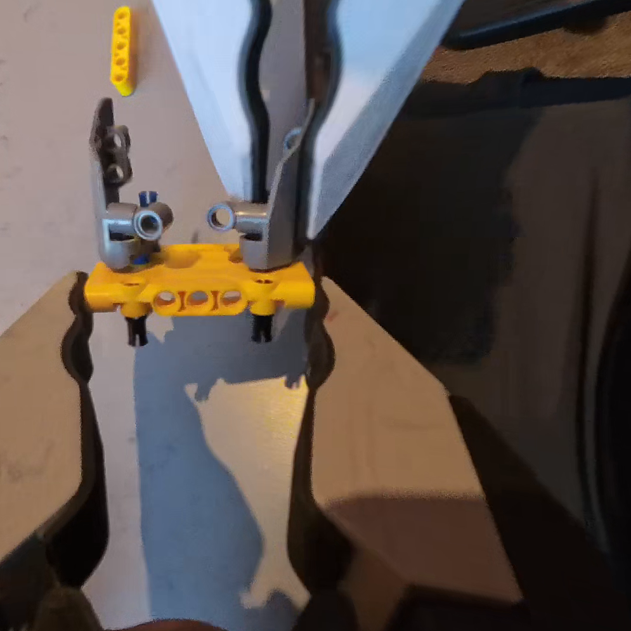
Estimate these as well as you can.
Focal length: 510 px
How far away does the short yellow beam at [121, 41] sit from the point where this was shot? About 20.5 cm.
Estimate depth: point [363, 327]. About 11.3 cm.
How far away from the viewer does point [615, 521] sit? About 21.3 cm.
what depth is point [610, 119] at About 27.8 cm.
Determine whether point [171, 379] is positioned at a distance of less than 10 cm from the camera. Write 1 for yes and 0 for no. 0
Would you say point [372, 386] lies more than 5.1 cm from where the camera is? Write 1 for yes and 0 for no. 1
